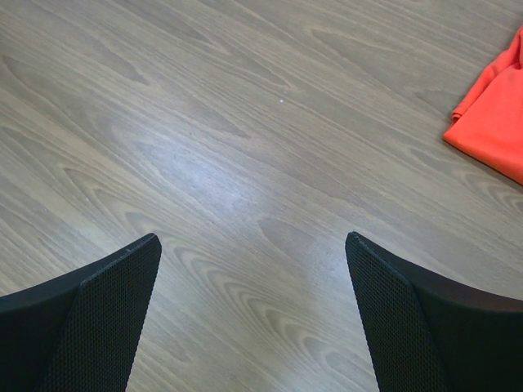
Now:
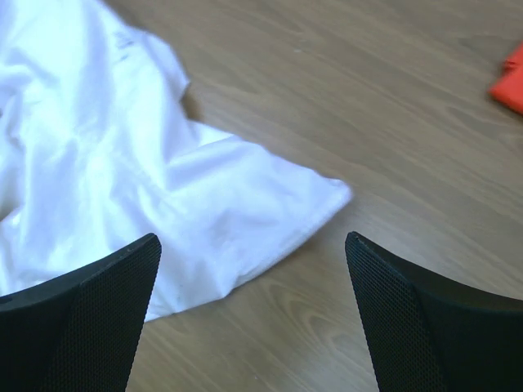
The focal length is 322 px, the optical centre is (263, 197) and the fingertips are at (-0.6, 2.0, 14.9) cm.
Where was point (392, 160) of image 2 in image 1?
[368, 194]
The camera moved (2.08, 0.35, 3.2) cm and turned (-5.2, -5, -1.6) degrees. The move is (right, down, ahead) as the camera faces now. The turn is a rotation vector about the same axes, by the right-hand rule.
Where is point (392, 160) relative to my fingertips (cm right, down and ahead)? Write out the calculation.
Same point in image 1: (368, 194)
Lens distortion: small
Corrected for the turn = (368, 194) rotated by (5.2, 5, 1.6) degrees = (401, 168)
Parallax in x = 401 − 392 = 9 px, too small to triangulate
Depth by eye ≈ 27.0 cm
Right of the camera = (x − centre x) × depth / focal length = (392 − 263) × 27.0 / 322 = 10.8 cm
Down from the camera = (y − centre y) × depth / focal length = (160 − 197) × 27.0 / 322 = -3.1 cm
From the fingertips = (right, down, depth) − fingertips = (10.8, -3.1, 27.0) − (-0.6, 2.0, 14.9) = (11.4, -5.1, 12.1) cm
Would the fingertips close on that exact spot? no
